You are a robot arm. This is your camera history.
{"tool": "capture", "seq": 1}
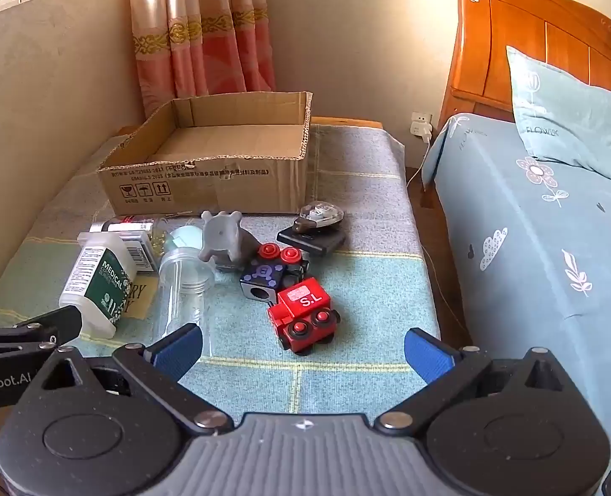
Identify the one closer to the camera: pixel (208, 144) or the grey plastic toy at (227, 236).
The grey plastic toy at (227, 236).
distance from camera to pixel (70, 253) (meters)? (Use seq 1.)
Around 0.318 meters.
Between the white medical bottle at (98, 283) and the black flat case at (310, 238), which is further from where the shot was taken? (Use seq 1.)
The black flat case.
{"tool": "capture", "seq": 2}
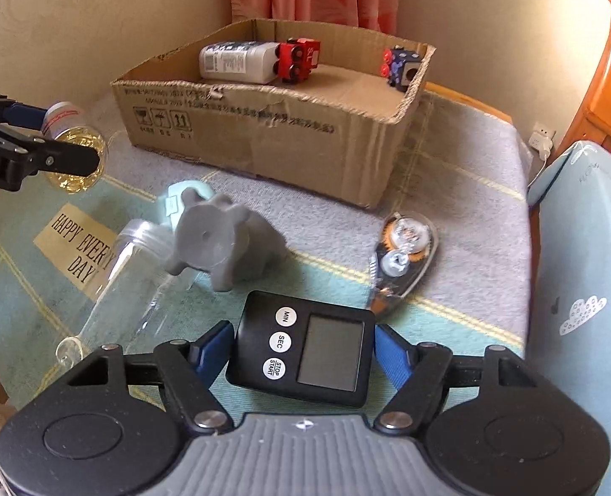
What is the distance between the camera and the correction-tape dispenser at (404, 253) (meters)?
Around 0.192 meters.
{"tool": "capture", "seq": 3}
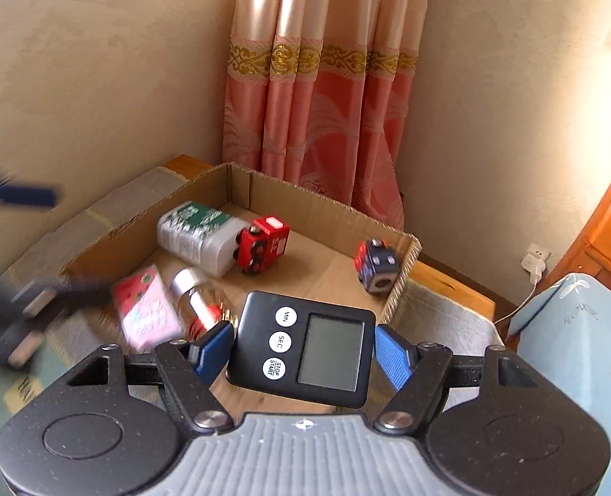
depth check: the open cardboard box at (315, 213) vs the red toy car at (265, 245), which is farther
The open cardboard box.
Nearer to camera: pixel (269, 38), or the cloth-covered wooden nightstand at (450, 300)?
The cloth-covered wooden nightstand at (450, 300).
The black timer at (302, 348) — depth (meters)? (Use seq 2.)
Around 0.129 meters.
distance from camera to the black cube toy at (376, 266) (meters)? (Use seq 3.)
Around 0.289 meters.
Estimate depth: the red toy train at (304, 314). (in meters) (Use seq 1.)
Around 0.241 meters.
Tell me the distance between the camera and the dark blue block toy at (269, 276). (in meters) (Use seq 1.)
Around 0.265 meters.
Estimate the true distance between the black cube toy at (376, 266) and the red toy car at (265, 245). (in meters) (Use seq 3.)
Around 0.108 meters.
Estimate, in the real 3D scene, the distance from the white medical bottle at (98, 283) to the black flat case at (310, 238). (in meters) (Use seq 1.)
Around 0.197 meters.
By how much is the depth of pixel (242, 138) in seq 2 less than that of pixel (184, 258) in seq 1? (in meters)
0.039 meters.
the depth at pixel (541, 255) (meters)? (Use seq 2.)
Around 0.671 meters.
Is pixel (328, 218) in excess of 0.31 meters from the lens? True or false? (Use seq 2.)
False.
